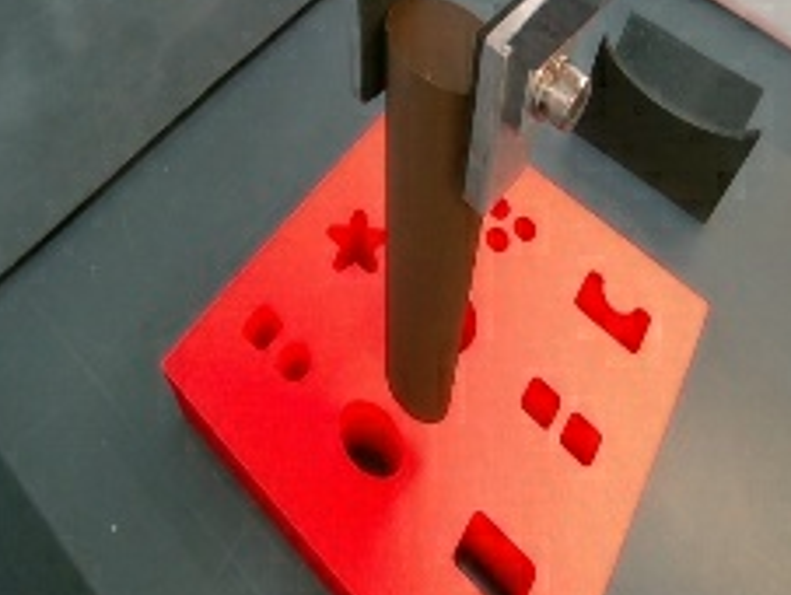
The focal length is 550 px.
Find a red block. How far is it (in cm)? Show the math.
Position in the image: (481, 540)
Edges: (320, 568), (614, 235)
Size in pixels = √((614 - 320)² + (568 - 235)²) = 444 px
Physical size ≈ 23.1 cm
Depth = focal length · physical size / size in pixels = 550 · 23.1 / 444 = 28.6 cm
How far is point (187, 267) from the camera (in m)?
0.379
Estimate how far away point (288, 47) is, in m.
0.488
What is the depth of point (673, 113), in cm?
40.1
